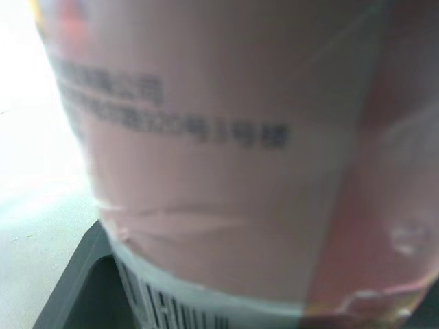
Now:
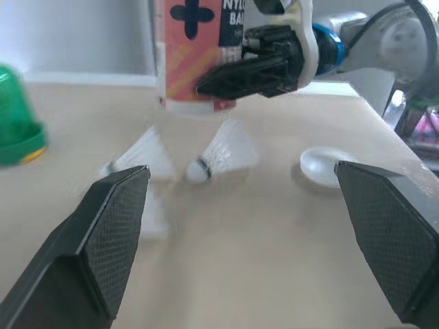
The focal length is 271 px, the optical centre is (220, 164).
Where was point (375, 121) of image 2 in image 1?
out of view
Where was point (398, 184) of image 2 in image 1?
moved
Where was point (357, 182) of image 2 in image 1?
on the gripper
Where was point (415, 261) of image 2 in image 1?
on the gripper
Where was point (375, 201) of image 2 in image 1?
on the gripper
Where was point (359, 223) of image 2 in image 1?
on the gripper
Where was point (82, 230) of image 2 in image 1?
on the gripper
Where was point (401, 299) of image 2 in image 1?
on the gripper
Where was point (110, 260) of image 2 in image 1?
on the gripper
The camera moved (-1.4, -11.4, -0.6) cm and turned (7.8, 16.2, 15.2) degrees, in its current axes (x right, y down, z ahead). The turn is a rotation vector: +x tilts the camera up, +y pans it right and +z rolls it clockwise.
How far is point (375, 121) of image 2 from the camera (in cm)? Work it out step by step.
In image 1: out of view, so can't triangulate
Depth ≈ 46.1 cm
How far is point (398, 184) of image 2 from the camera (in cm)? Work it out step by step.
In image 1: it moved, so can't triangulate
Depth ≈ 7.0 cm
